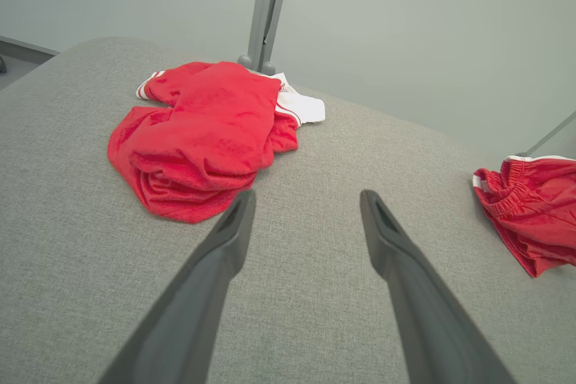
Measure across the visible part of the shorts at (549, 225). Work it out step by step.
Actual size: about 14.4 cm
Endpoints: (545, 156), (552, 267)
Apparent size = sqrt((552 - 545)^2 + (267 - 156)^2) = 111 px
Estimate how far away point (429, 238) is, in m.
0.294
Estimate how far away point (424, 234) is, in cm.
29.5
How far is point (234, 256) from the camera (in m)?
0.081
